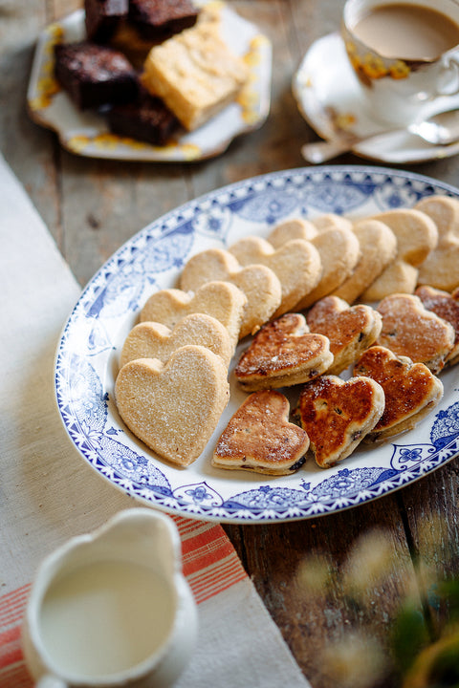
| required jaw opening for the sugar-dusted shortbread heart at column 174, row 401 | 2.3 inches |
| the chocolate brownie square at column 95, row 75 - width | 1.9 inches |
| width (the golden browned welsh cake at column 338, row 415) | 1.8 inches |
| depth to the golden browned welsh cake at column 338, row 415 | 19.7 inches |
| further back: the sugar-dusted shortbread heart at column 174, row 401 or the chocolate brownie square at column 95, row 75 | the chocolate brownie square |
